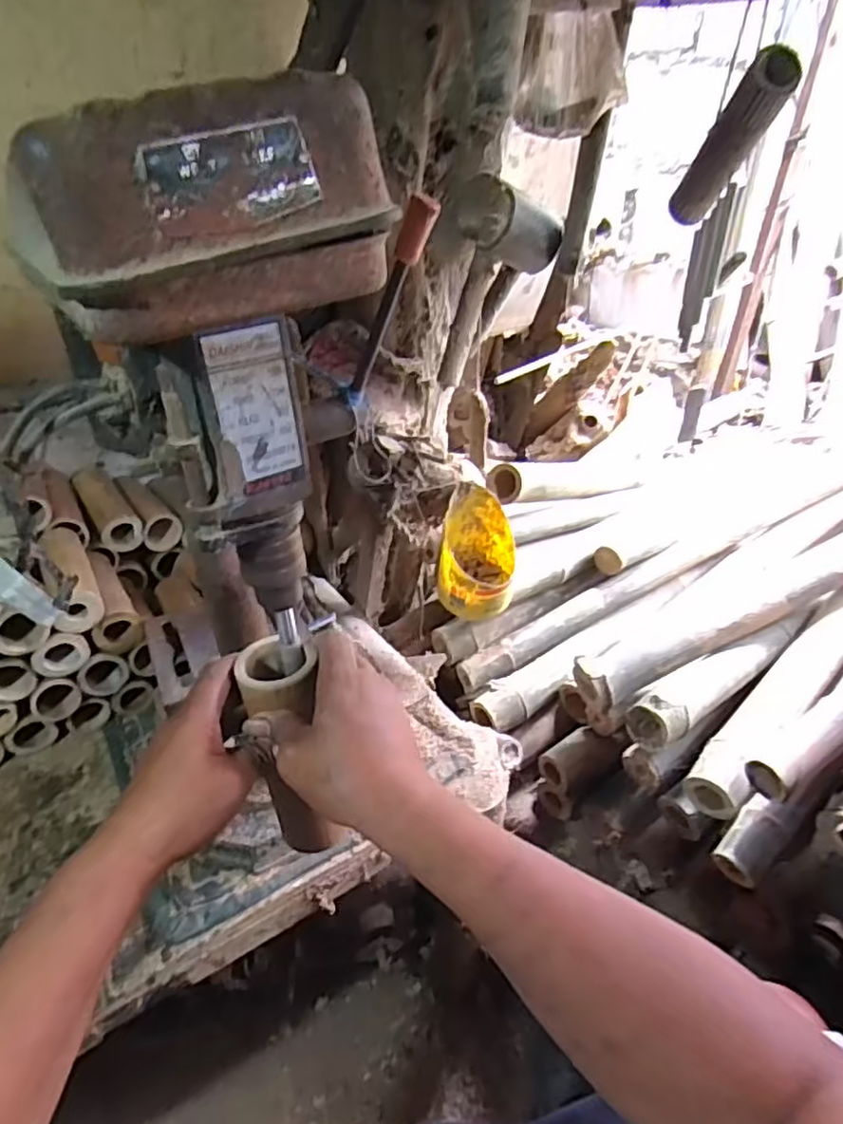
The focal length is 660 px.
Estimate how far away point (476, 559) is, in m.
0.76
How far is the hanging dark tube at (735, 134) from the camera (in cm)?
57.3
